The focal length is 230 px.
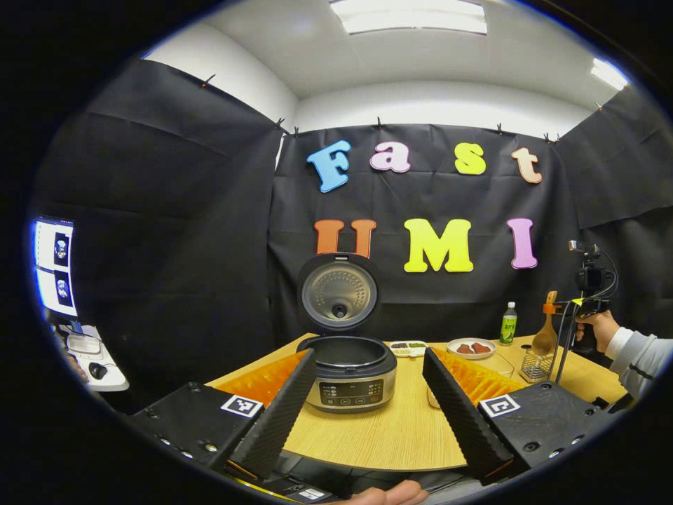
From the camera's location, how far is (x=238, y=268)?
100.6cm

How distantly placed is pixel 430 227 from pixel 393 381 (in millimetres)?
850

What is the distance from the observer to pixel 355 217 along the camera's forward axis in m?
1.110

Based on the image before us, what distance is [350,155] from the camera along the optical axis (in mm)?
1152

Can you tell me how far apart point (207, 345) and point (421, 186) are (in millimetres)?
1357

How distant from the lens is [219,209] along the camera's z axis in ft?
2.995

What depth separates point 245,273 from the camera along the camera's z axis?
3.395ft

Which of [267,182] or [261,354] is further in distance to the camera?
[267,182]

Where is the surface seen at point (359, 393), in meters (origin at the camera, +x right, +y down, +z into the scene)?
(0.031, 0.310, 0.352)

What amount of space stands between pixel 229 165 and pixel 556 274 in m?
1.763

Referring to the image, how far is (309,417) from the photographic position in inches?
13.79

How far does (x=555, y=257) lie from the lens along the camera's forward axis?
0.730 meters

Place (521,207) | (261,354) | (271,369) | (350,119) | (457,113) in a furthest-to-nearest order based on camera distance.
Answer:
(350,119) → (457,113) → (261,354) → (521,207) → (271,369)

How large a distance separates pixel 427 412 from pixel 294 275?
915 mm

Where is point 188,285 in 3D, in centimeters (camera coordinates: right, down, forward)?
(-63.1, 14.8, 77.6)

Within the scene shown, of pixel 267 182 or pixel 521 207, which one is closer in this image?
pixel 521 207

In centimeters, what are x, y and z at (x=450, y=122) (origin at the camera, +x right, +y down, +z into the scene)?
(65.3, -93.5, 103.1)

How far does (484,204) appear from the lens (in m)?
0.931

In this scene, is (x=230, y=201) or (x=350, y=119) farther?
(x=350, y=119)

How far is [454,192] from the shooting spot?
0.985 metres

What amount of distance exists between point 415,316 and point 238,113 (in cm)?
148.5

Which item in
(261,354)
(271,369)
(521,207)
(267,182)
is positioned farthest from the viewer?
(267,182)

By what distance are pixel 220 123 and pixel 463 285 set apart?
1.479 metres
